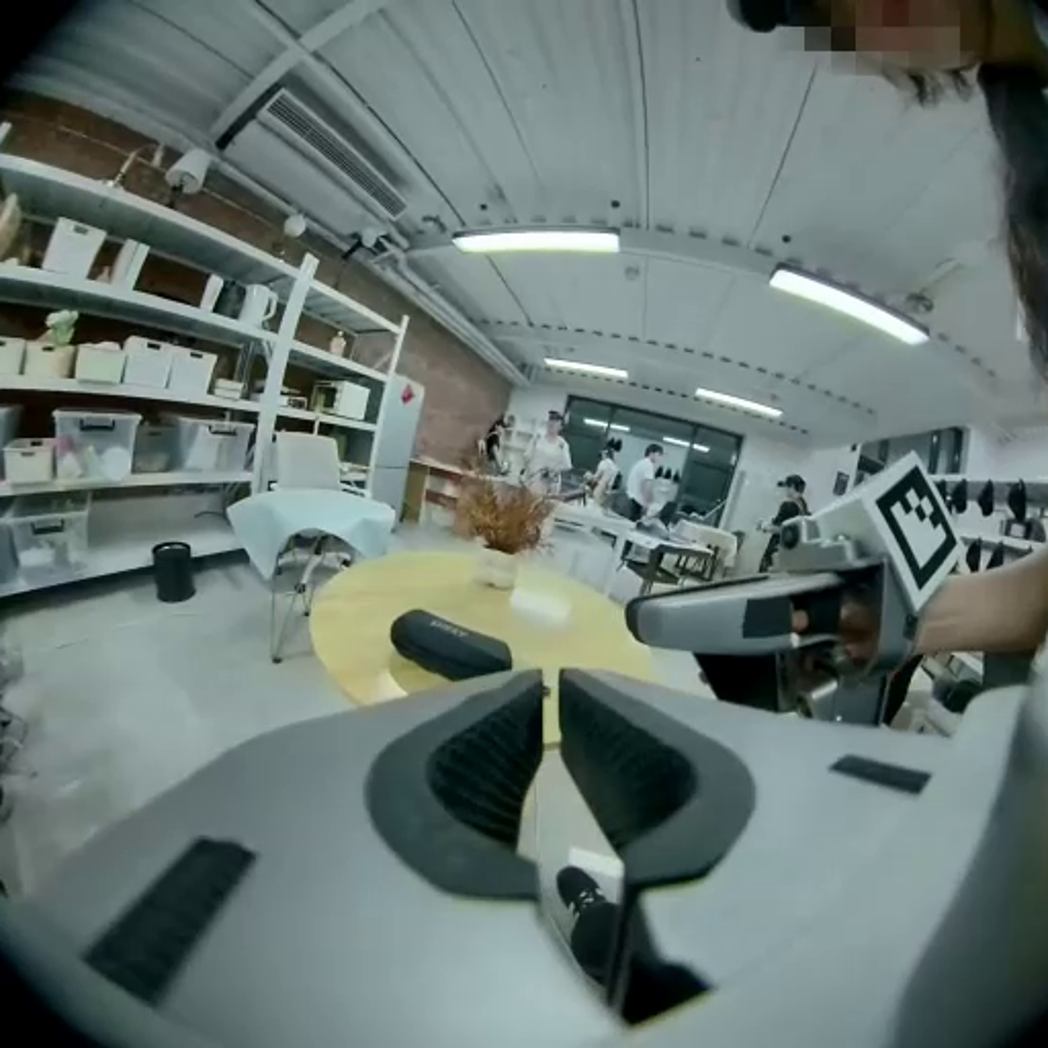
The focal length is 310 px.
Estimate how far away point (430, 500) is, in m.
3.517
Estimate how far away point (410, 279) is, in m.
2.264
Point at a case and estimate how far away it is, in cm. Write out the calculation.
Position in the image: (449, 643)
Edges: (440, 674), (460, 624)
Size in pixels = sqrt((460 - 440)**2 + (674 - 624)**2) = 54 px
Real size ~ 6.1 cm
Depth = focal length * real size / size in pixels = 310 * 6.1 / 54 = 35.0 cm
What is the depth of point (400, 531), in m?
3.055
